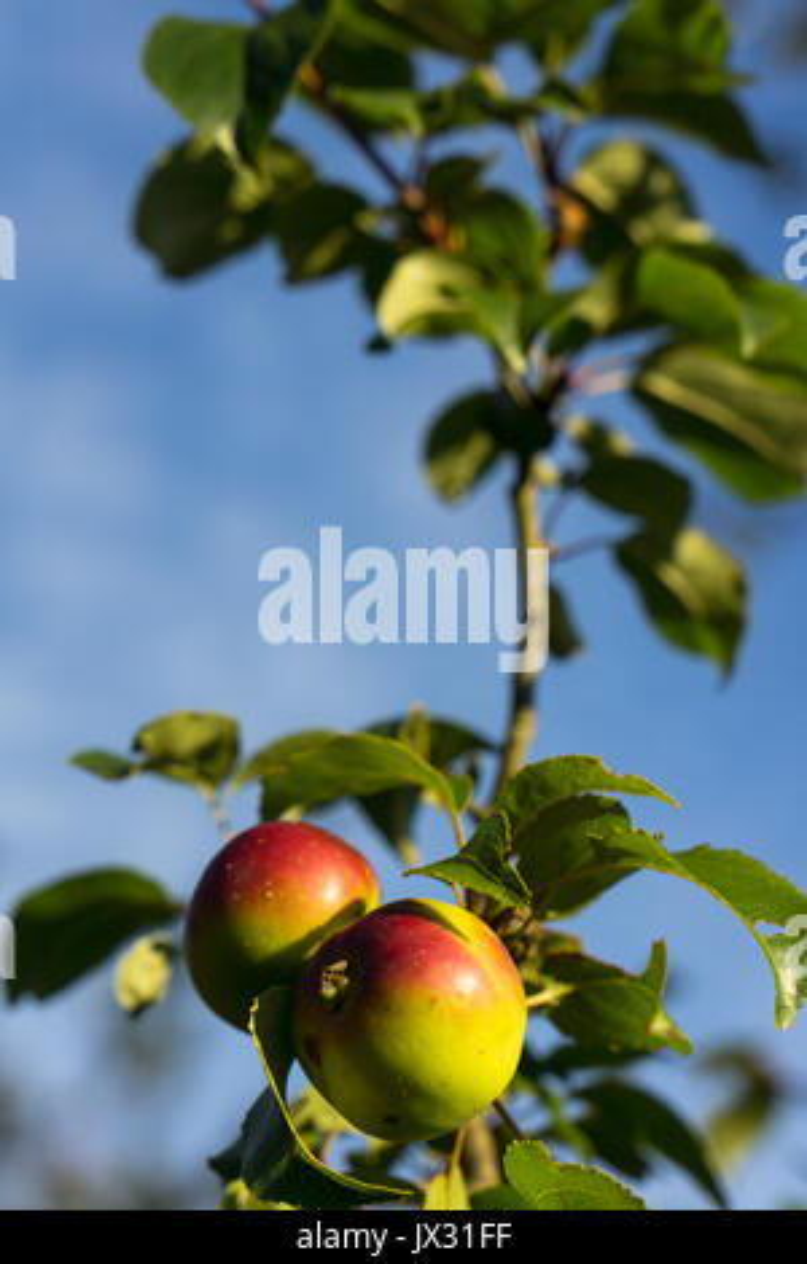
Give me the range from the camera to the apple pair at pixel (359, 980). 51.0 cm.
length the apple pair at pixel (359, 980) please 8.8 cm.
